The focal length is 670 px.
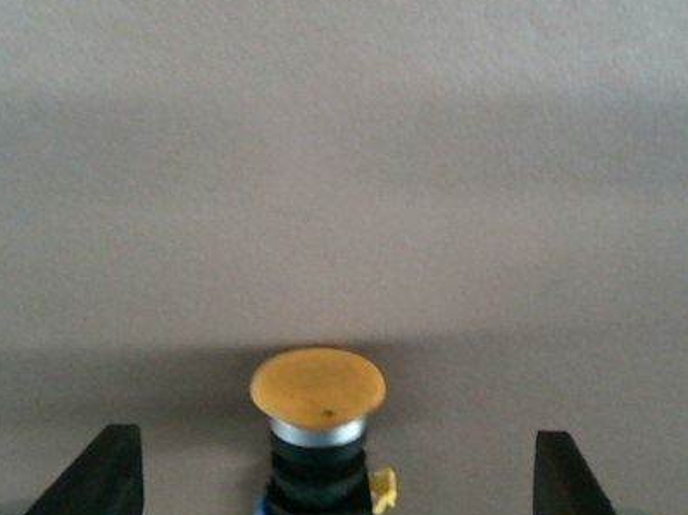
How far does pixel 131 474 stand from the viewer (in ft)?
0.496

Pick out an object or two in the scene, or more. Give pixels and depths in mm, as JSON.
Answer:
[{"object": "button", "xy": [318, 476], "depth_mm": 196}]

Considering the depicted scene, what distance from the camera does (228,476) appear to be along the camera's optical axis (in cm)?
22.8

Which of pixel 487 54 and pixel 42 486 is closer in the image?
pixel 487 54

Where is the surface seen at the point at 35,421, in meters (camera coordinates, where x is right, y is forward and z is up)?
(-0.096, 0.216, -0.051)

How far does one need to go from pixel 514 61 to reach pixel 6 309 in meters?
0.170

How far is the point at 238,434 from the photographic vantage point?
0.735 feet

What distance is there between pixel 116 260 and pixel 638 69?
0.558 ft

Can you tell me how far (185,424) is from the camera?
0.726ft

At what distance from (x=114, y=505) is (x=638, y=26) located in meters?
0.191

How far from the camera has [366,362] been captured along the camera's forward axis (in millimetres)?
205

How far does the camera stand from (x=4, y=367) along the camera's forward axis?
0.211 m

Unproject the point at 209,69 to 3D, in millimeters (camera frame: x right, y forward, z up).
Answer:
(-38, 191, 54)

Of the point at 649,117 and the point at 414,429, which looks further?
the point at 414,429

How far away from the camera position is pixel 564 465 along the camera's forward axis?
133 mm

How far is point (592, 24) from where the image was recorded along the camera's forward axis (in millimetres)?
194

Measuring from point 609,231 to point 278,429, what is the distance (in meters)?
0.120

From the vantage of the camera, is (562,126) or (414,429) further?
(414,429)
